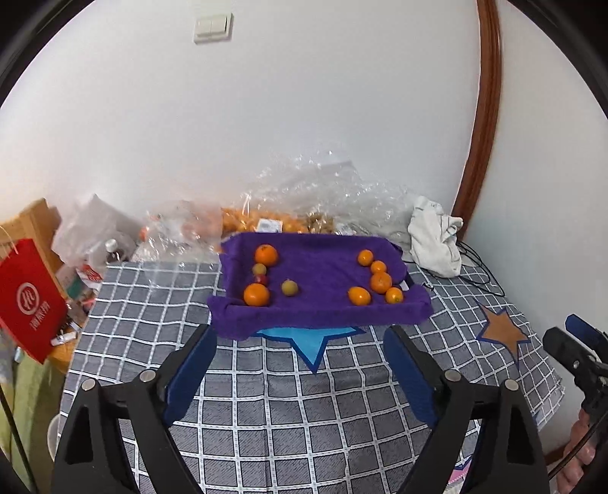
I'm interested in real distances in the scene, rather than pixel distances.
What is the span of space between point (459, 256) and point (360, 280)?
0.29 metres

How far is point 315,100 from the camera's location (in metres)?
0.46

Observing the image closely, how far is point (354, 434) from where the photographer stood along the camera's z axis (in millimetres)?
218

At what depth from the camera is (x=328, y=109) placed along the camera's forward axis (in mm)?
472

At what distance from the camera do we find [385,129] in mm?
514

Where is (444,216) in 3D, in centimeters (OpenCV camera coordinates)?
(35.8, -11.9, 49.2)

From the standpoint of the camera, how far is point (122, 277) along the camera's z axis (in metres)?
0.36

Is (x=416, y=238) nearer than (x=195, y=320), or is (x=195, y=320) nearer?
(x=195, y=320)

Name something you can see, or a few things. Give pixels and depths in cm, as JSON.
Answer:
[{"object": "fruits", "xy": [290, 288], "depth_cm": 37.9}, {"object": "purple towel", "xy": [323, 315], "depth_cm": 33.4}, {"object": "checked tablecloth", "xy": [266, 410], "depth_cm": 23.4}]

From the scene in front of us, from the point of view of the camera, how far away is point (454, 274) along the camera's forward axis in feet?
1.47

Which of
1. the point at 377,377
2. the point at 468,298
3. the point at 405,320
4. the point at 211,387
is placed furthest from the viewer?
the point at 468,298

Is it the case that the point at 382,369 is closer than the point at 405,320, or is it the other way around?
the point at 382,369

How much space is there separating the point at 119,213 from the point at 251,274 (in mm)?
499

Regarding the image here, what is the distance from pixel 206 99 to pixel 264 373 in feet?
1.86

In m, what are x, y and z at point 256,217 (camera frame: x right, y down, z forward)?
(-0.102, -0.109, 0.534)

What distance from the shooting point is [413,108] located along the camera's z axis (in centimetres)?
47.7

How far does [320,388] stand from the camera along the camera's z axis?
267 millimetres

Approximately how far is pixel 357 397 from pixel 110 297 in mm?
444
